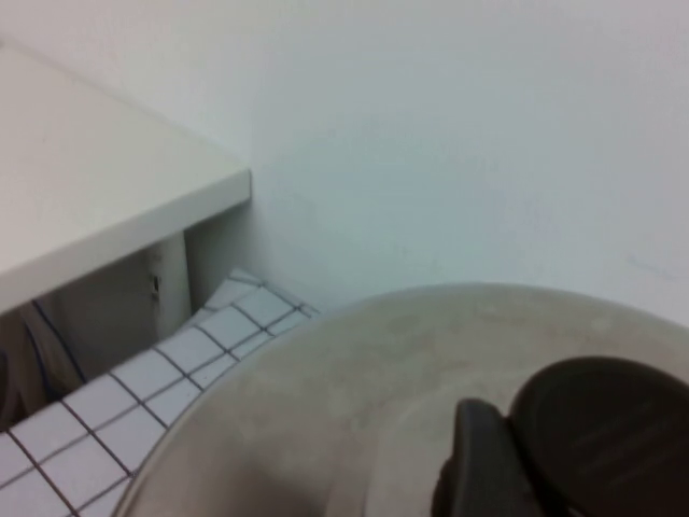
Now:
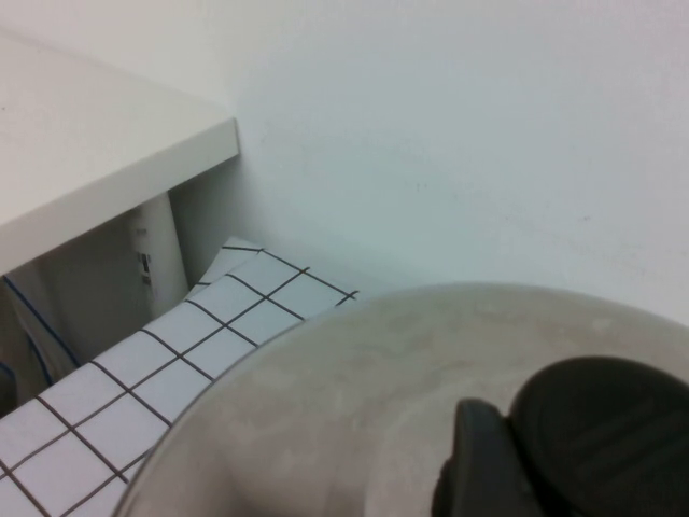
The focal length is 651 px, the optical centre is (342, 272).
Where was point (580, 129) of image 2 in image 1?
[538, 225]
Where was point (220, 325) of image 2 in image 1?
[222, 351]
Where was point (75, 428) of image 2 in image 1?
[95, 432]
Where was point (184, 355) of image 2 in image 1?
[190, 375]
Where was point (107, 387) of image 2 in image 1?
[121, 397]
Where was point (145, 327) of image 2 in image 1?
[155, 346]
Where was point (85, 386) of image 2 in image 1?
[102, 395]
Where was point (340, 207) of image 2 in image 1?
[335, 256]
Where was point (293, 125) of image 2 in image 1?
[301, 182]
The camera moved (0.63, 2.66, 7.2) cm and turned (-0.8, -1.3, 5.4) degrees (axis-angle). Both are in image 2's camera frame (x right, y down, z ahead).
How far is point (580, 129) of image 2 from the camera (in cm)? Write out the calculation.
Match in image 1: (538, 225)
Lens distortion: small
Without the rotation = (538, 225) rotated by (0.8, 1.3, -5.4) degrees = (549, 196)
Disparity in y = 196 - 129 = 67 px
Pixels from centre = 196 - 272 = -76 px
Depth = (focal length · move down - pixels from centre · move ahead) / disparity = (651 · 2.66 - (-76) · 7.2) / 67 = (1731.66 - (-547.2)) / 67 = 2278.86 / 67 = 34.0 cm
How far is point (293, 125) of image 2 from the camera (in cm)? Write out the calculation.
Match in image 1: (301, 182)
Lens distortion: small
Without the rotation = (301, 182) rotated by (0.8, 1.3, -5.4) degrees = (307, 176)
Disparity in y = 176 - 125 = 51 px
Pixels from centre = 176 - 272 = -96 px
Depth = (focal length · move down - pixels from centre · move ahead) / disparity = (651 · 2.66 - (-96) · 7.2) / 51 = (1731.66 - (-691.2)) / 51 = 2422.86 / 51 = 47.5 cm
